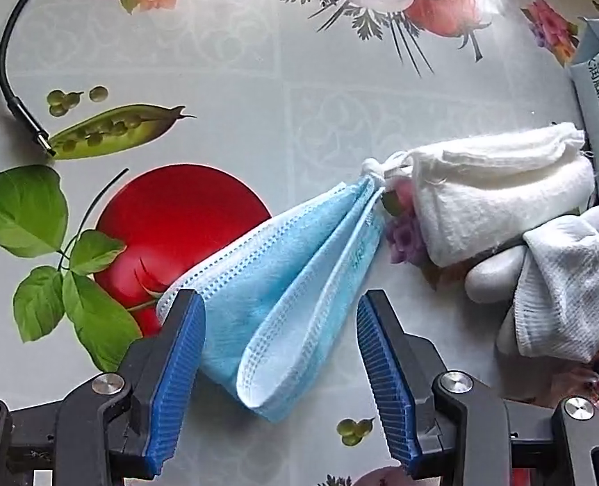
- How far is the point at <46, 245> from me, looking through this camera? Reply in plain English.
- I'd estimate 5.4 inches.
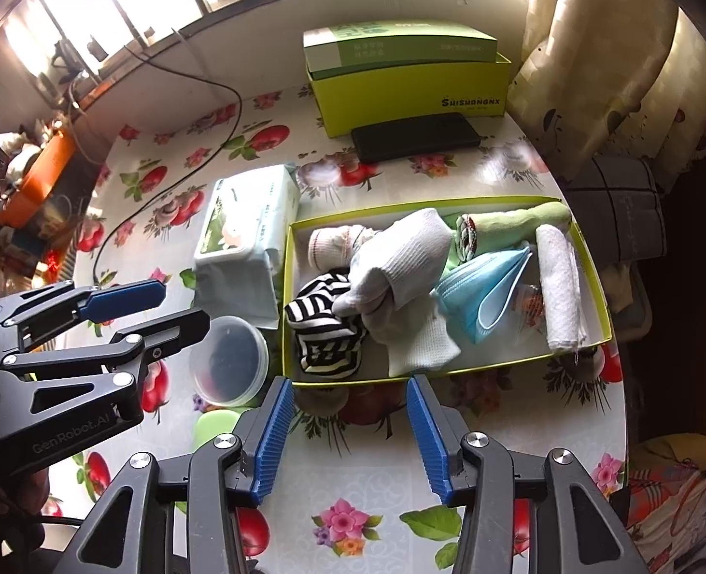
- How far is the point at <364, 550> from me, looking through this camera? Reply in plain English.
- I'd estimate 6.9 inches.
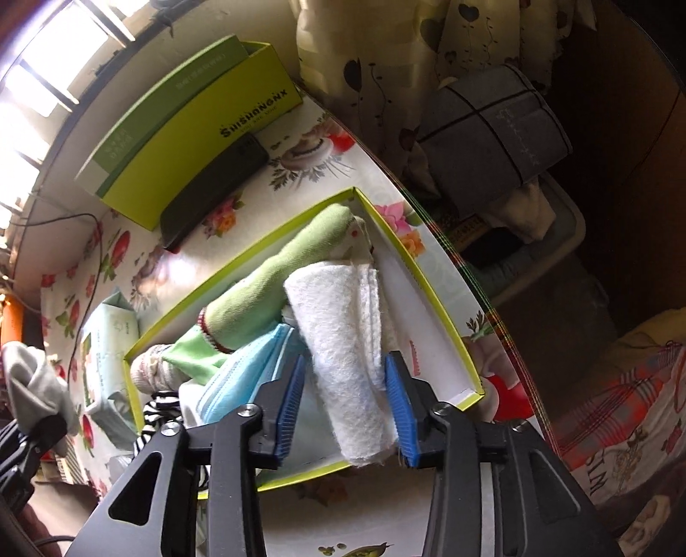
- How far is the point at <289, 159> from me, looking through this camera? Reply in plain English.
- I'd estimate 9.6 inches.
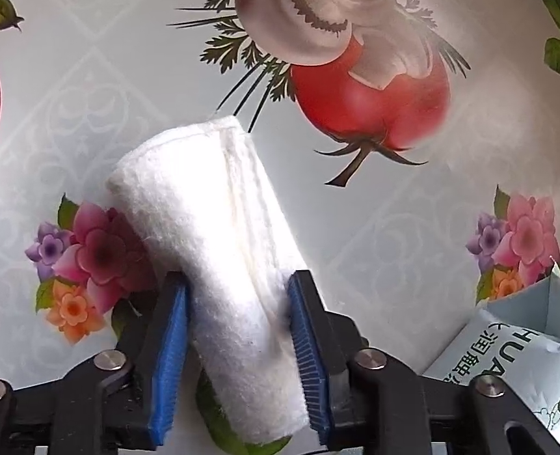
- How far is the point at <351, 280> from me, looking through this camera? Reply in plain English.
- I'd estimate 5.6 inches.
